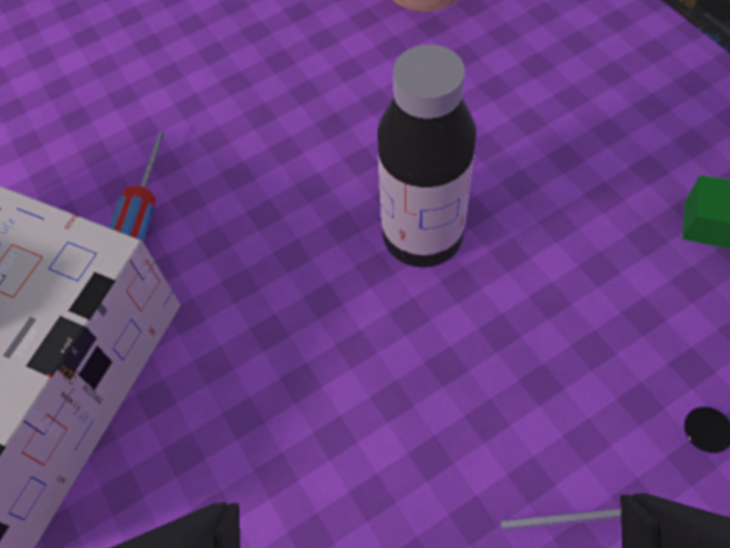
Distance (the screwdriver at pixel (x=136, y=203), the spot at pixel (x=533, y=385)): 0.240 metres.
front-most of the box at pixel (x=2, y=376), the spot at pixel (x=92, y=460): The box at pixel (x=2, y=376).
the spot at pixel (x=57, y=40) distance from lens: 0.519 metres.
